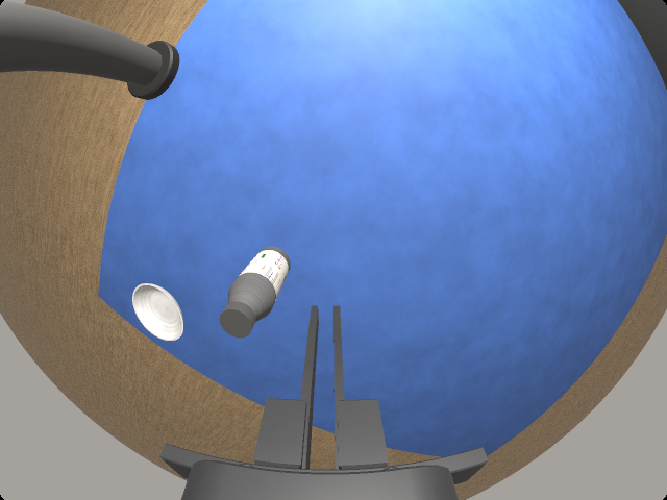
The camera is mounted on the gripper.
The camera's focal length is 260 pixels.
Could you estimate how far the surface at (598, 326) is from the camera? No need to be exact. 38 centimetres.
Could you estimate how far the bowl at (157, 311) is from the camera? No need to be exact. 37 centimetres.
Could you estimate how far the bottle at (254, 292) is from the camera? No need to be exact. 23 centimetres.
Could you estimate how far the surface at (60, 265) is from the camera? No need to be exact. 115 centimetres.
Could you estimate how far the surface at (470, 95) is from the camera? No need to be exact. 26 centimetres.
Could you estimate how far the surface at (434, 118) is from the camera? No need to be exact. 27 centimetres.
